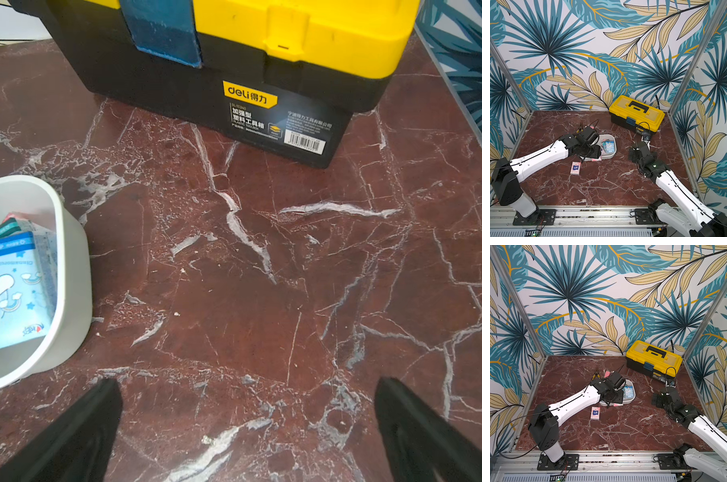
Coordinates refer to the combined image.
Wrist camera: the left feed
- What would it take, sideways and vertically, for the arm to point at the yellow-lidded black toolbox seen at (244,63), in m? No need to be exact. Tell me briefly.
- Roughly 0.00 metres to the left and 0.11 metres up.
